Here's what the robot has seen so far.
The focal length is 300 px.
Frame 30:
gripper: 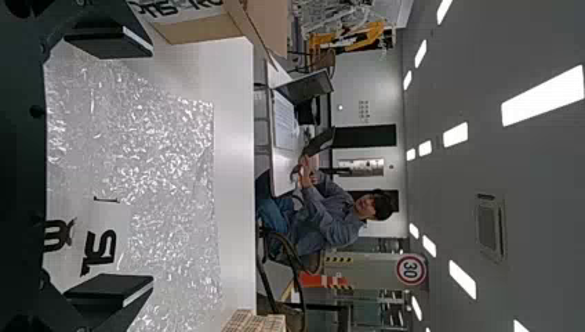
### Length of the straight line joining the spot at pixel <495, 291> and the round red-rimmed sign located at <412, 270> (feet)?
Around 4 feet.

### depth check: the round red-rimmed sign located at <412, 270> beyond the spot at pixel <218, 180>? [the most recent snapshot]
Yep.

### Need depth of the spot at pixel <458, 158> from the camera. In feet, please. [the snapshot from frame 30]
Around 17 feet.

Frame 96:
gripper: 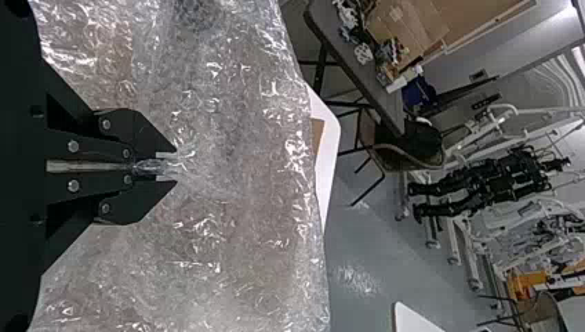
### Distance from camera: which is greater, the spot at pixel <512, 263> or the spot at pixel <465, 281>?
The spot at pixel <512, 263>.

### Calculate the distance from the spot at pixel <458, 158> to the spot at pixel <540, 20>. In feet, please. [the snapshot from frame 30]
Around 9 feet.

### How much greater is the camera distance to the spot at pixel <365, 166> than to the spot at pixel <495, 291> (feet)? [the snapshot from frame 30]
Around 21 feet.

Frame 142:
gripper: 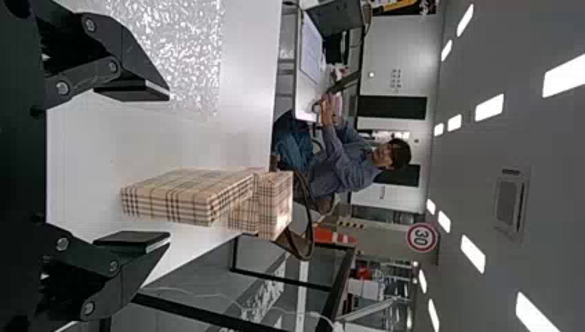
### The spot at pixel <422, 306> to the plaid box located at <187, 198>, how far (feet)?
Around 33 feet.

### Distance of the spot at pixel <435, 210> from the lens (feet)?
Around 27 feet.

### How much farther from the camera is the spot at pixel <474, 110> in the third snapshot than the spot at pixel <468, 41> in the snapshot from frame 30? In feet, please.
4 feet.

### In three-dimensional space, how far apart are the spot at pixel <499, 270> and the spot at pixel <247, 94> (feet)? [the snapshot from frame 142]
Around 15 feet.

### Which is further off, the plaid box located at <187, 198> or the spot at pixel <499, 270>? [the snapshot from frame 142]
The spot at pixel <499, 270>.

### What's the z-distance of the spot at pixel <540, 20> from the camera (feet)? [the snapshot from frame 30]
Around 9 feet.

